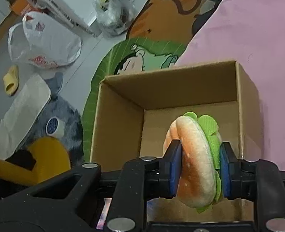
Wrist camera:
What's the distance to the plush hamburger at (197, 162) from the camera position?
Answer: about 128 millimeters
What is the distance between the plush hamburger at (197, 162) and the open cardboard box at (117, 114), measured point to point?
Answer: about 191 millimeters
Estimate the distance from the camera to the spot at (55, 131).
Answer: about 1098 millimeters
